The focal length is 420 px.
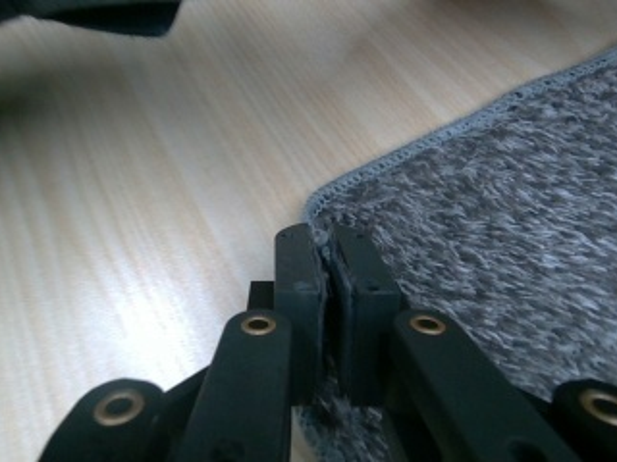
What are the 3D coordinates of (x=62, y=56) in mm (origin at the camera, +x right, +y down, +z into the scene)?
(-88, -63, 144)

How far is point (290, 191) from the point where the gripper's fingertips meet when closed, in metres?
0.025

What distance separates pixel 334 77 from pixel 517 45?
66mm

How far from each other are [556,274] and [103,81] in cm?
14.8

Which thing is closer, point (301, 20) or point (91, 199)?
point (91, 199)

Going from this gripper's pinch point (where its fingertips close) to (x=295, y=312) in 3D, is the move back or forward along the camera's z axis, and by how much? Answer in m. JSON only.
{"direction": "back", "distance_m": 0.038}

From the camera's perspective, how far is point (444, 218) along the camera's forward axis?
4.03 inches

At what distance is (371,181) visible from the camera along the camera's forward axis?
0.358 feet

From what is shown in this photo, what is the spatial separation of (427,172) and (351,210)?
0.075 feet

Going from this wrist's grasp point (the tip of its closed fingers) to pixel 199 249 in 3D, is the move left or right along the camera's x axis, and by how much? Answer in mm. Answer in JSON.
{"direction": "left", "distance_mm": 33}

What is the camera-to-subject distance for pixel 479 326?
0.093 metres

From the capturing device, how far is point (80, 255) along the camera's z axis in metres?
0.117

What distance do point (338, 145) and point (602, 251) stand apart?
74 mm

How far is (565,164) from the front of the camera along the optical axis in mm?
110

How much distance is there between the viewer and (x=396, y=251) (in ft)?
0.324

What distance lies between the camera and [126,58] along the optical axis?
145 mm

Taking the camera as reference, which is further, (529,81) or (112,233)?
(529,81)

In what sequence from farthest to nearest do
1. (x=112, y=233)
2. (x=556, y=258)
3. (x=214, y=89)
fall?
(x=214, y=89) → (x=112, y=233) → (x=556, y=258)

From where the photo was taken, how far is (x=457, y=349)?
6.5cm

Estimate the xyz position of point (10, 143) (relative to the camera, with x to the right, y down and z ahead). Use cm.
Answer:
(-9.8, -2.9, 13.1)

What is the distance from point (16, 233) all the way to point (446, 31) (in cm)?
15.8

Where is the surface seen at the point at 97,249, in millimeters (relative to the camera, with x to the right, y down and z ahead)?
(-61, 5, 118)

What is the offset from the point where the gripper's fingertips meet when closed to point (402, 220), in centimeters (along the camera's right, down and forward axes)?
(2.0, -0.9, -1.1)

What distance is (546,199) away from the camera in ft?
0.344

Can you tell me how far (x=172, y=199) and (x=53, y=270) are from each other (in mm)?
39

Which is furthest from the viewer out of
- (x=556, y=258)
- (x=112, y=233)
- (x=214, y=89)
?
(x=214, y=89)

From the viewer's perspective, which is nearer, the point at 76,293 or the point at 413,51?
the point at 76,293
